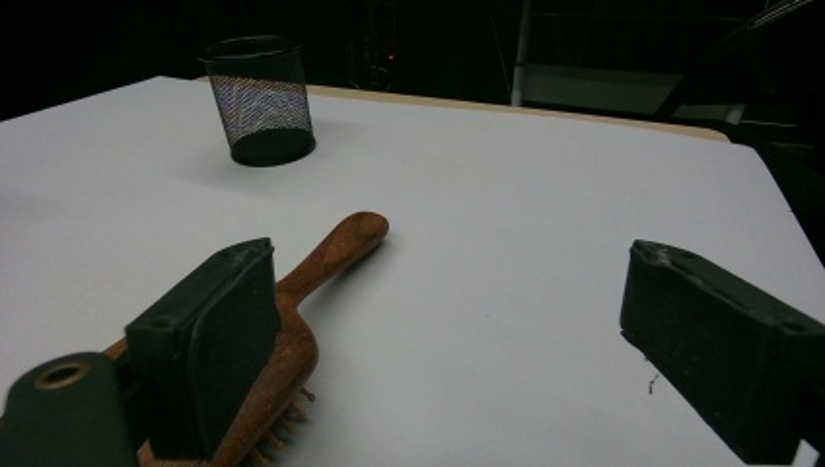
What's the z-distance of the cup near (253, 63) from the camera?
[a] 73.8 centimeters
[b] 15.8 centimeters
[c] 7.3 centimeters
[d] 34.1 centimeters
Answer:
d
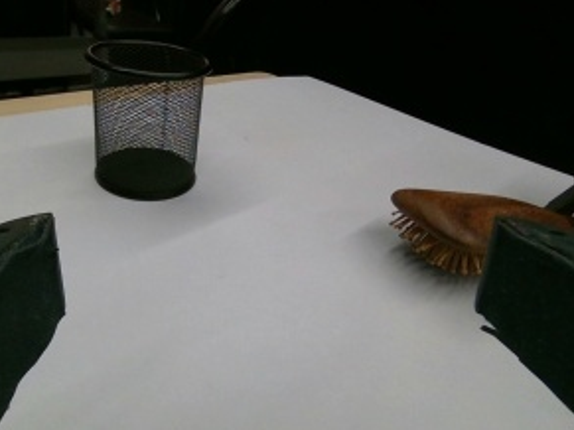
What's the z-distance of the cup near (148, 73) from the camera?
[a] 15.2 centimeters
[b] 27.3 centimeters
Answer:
b
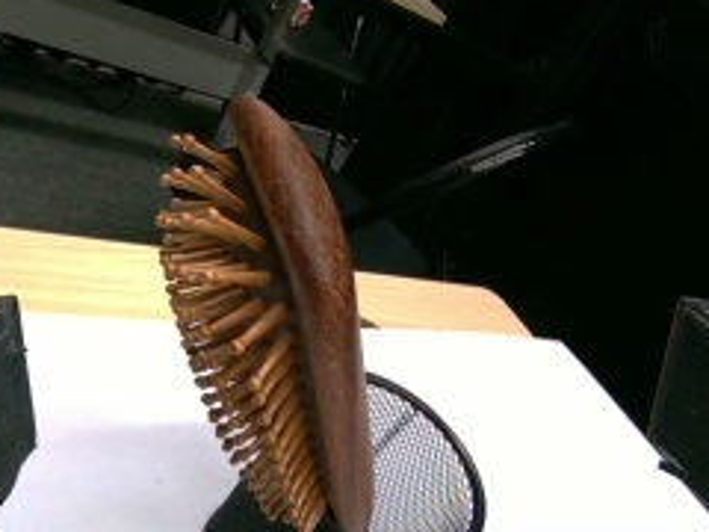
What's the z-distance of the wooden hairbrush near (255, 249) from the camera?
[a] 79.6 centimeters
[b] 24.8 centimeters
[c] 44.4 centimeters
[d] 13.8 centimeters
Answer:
d
